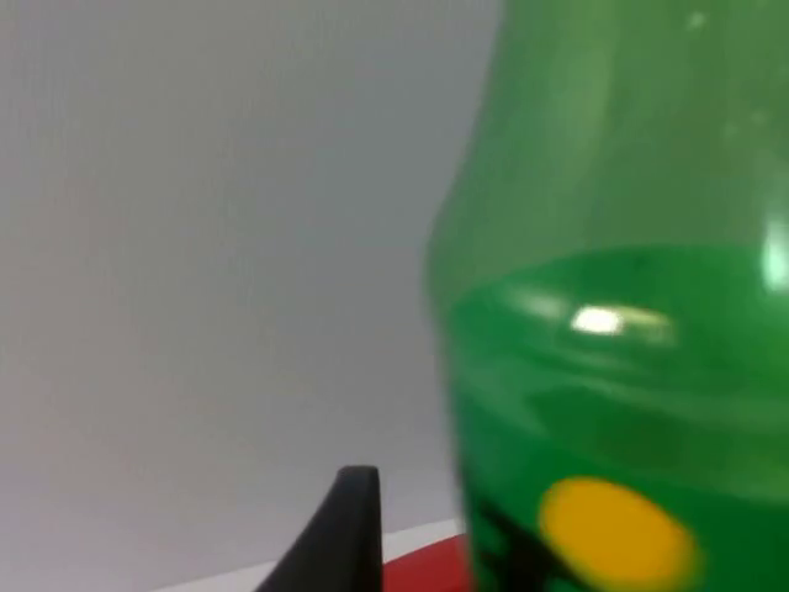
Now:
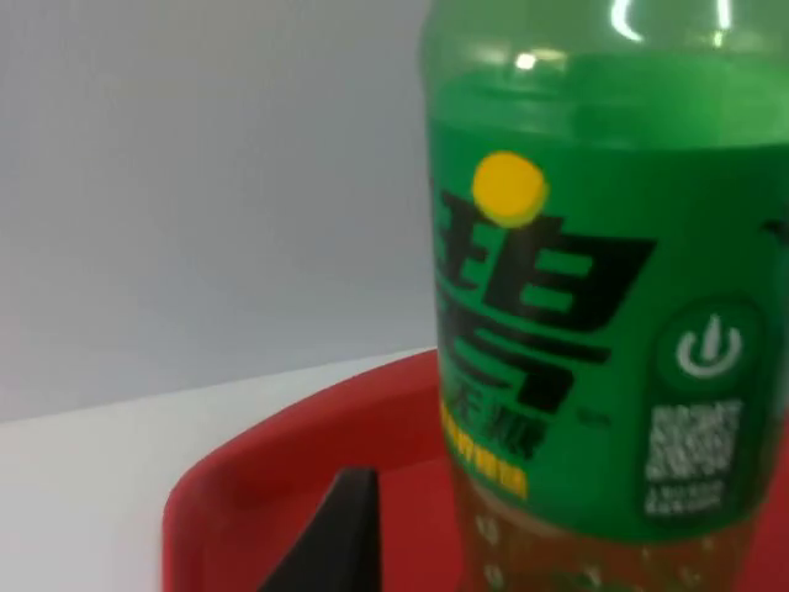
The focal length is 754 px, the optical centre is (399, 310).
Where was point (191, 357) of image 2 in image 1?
[156, 551]
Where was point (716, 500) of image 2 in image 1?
out of view
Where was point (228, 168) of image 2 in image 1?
[203, 332]
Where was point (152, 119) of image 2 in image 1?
[114, 282]
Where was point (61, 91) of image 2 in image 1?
[7, 256]
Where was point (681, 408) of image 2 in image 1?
out of view
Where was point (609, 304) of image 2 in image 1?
out of view
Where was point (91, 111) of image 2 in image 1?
[43, 276]
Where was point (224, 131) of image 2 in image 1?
[199, 292]
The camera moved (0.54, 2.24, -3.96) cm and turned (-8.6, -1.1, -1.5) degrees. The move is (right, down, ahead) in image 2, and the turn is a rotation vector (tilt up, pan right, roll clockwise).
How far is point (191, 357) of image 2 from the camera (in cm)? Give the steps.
Match in image 1: (156, 551)
Lens distortion: small
Corrected for the turn = (156, 551) rotated by (8.6, 1.1, 1.5) degrees = (175, 424)
Shift in y = 424 - 357 = 67 px
Pixels from centre = 424 - 310 = 114 px
Depth = (focal length * move down - pixels from centre * move ahead) / shift = (754 * 2.24 - 114 * (-3.96)) / 67 = (1688.96 - (-451.44)) / 67 = 2140.4 / 67 = 31.9 cm
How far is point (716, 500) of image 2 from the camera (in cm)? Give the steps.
Match in image 1: out of view, so can't triangulate
Depth: about 11.4 cm
